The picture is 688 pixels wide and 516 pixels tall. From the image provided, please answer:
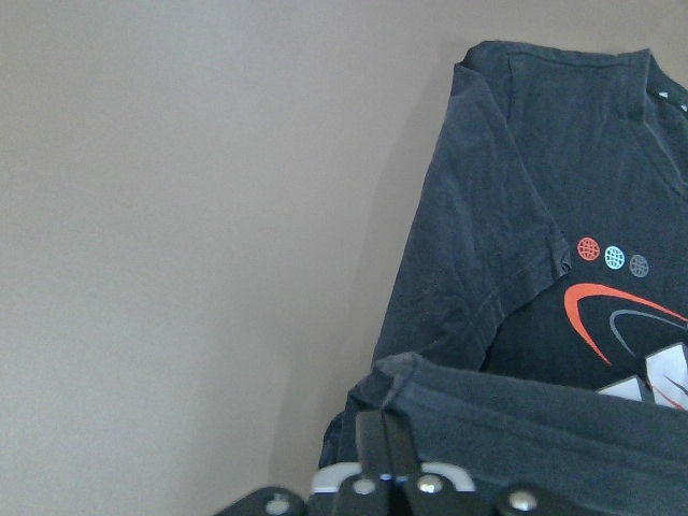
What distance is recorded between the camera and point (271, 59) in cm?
36.0

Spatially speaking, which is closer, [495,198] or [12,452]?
[12,452]

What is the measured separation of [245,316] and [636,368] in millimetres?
257

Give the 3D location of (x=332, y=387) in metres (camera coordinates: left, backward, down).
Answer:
(0.007, -0.296, 0.075)

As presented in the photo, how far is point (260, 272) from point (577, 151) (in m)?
0.26

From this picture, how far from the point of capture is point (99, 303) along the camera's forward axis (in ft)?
0.92

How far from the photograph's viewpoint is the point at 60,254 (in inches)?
11.20

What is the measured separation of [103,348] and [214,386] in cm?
6.3

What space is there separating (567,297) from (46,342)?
319 millimetres

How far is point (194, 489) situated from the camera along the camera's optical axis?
0.26m

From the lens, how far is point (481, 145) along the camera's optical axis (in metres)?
0.34

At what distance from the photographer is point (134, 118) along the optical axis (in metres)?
0.32

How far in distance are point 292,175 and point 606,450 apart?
0.24 meters

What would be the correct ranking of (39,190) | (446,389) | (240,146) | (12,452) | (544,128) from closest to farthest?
(446,389), (12,452), (39,190), (240,146), (544,128)

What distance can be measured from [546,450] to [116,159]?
0.923 ft

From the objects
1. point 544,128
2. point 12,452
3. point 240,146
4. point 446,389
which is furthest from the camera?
point 544,128

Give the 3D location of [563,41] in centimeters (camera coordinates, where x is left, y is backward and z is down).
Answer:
(-18.9, -43.0, -18.9)

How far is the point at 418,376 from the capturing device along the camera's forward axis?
16.9cm

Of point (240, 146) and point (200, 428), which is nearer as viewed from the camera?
point (200, 428)

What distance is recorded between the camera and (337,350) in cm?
30.4

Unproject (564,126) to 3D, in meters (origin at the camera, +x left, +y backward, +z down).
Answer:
(-0.169, -0.383, -0.103)

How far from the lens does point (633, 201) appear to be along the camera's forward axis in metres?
0.38
